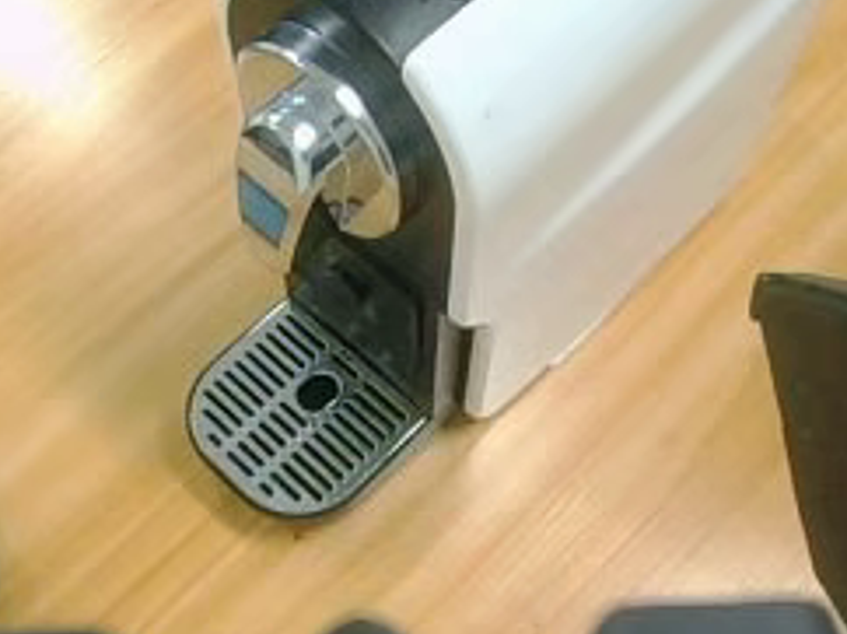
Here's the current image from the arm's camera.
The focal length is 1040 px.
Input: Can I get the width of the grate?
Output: 3.2 inches.
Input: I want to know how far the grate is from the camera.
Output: 16.5 inches.
